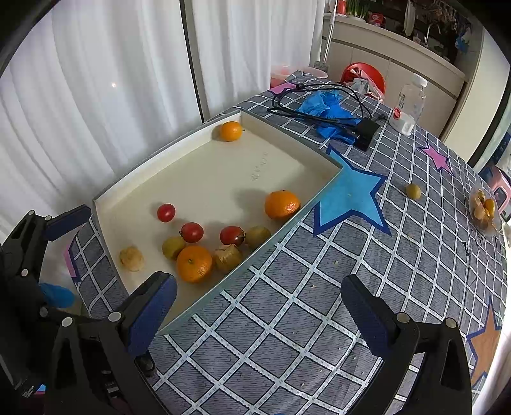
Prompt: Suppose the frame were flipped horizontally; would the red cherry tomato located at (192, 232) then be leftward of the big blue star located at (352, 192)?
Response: No.

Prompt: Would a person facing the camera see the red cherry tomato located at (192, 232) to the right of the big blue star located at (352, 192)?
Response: Yes.

